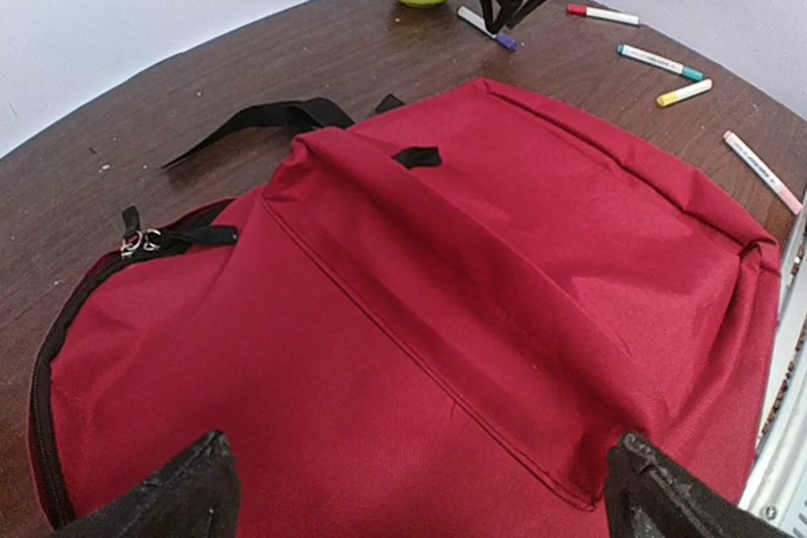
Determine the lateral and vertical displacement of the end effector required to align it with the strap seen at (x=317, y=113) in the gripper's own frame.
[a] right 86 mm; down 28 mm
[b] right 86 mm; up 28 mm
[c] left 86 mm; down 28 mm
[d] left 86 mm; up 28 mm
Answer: d
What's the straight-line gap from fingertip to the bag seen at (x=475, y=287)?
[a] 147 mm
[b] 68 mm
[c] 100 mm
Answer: c
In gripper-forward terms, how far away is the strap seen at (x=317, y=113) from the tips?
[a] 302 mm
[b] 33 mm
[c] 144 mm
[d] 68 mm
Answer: a
